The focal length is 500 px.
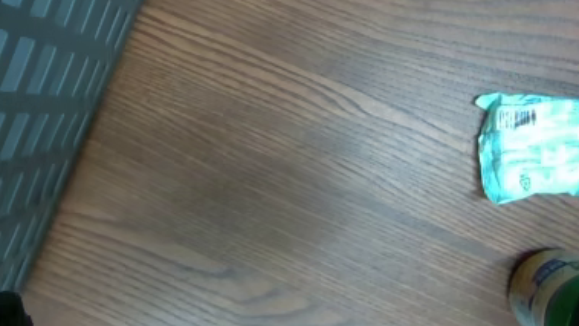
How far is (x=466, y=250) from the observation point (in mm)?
381

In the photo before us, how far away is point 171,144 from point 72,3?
0.156 m

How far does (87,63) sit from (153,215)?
138 mm

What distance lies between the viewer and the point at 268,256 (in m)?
0.387

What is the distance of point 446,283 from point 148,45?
0.293 meters

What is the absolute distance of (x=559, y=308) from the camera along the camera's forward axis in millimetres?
303

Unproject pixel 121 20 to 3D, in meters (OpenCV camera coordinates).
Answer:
(-0.112, -0.095, 0.324)

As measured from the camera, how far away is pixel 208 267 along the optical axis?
390mm

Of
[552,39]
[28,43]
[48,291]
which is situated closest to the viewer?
[28,43]

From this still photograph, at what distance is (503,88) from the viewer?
37.1 cm

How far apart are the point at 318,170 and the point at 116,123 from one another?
162 millimetres

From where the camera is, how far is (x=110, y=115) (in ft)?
1.262

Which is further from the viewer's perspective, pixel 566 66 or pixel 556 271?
pixel 566 66

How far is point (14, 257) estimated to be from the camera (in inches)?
12.67

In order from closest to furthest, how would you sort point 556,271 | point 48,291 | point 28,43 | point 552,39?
point 28,43, point 556,271, point 552,39, point 48,291

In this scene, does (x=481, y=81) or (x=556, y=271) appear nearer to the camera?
(x=556, y=271)

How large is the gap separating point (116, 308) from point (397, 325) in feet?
0.726

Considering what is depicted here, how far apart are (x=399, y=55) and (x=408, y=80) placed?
0.064 ft

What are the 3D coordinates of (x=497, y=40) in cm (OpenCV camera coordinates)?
(15.4, -9.1, 37.0)

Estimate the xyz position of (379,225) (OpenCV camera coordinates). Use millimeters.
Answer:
(68, 47, 382)

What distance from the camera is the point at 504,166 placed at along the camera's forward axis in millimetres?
353

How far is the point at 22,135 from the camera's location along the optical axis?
0.251 meters
